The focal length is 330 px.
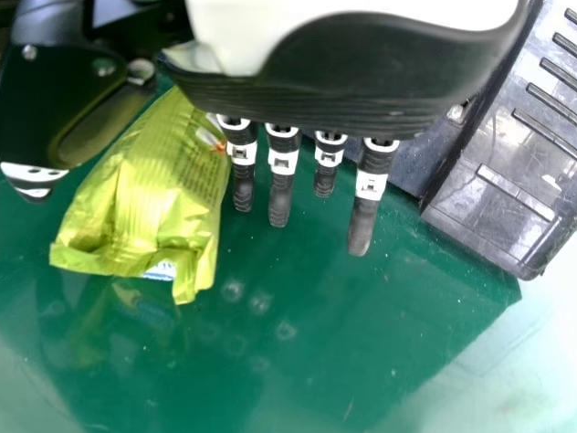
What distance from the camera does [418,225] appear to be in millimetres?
234

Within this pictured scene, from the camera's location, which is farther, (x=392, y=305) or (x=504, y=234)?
(x=504, y=234)

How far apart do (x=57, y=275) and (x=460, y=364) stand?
18.5 centimetres

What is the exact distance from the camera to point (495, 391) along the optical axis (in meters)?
0.14

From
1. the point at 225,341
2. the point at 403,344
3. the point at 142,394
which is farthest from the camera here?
the point at 403,344

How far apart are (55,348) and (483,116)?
24.1 centimetres

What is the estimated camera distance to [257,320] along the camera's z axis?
132 millimetres

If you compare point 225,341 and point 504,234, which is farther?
point 504,234

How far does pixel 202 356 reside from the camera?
11.2 cm

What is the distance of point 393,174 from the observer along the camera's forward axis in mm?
249

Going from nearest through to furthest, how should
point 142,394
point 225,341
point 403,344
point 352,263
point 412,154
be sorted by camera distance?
point 142,394 < point 225,341 < point 403,344 < point 352,263 < point 412,154

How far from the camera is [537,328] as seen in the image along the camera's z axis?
0.593 ft

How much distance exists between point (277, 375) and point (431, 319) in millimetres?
92

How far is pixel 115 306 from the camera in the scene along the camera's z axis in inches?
4.48

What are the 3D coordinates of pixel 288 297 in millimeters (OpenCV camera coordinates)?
(0, 36, 146)

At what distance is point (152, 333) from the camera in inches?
4.40

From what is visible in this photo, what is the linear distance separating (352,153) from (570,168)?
0.16 m

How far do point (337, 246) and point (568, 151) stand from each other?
15.6 centimetres

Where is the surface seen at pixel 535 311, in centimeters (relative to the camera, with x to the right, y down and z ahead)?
(17.8, 7.2, 19.5)

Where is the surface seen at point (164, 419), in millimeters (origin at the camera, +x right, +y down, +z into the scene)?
(-40, 66, 91)

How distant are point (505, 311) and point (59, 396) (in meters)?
0.24

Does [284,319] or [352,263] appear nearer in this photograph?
[284,319]

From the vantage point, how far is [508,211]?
18.7cm
